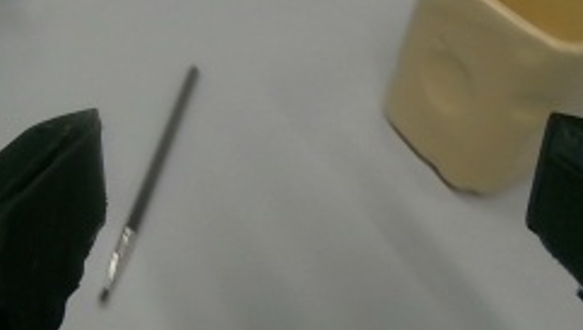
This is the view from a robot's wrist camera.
How far away does point x=504, y=205 sit from the point where this was shot? A rough figure will do.
29 centimetres

Please report the distance between the lens and point x=552, y=196. A rough figure will do.
9 centimetres

closer one? point x=83, y=61 / point x=461, y=323
Point x=461, y=323

How far away from the viewer does point x=78, y=99 sit? A rough figure will do.
30 centimetres

does the camera sit more than 20 centimetres from the brush at pixel x=152, y=172
Yes

